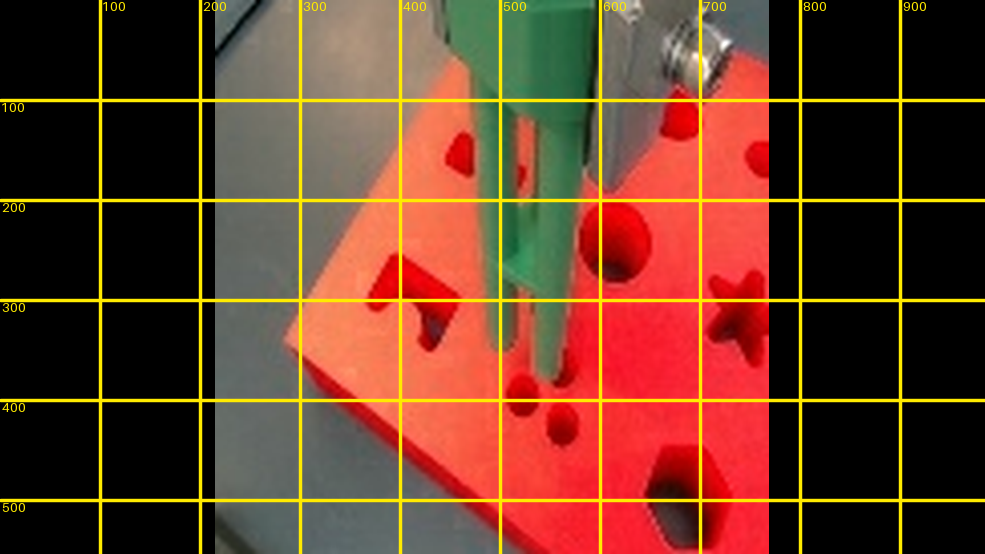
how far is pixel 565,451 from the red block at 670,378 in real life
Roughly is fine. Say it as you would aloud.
Fifty-four millimetres
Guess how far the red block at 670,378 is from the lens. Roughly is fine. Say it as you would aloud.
Two hundred eighty-eight millimetres
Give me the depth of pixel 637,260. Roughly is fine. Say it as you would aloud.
Three hundred forty-one millimetres
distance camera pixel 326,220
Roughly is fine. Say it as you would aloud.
Three hundred eighty-eight millimetres
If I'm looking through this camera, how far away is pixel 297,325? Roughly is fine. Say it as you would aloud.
Three hundred twelve millimetres
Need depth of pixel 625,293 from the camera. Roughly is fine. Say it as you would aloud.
Three hundred three millimetres
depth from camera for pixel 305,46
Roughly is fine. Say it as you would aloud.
Four hundred thirty-nine millimetres
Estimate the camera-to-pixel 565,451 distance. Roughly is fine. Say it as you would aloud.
Two hundred eighty-two millimetres
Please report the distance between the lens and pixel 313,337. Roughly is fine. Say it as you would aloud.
Three hundred nine millimetres
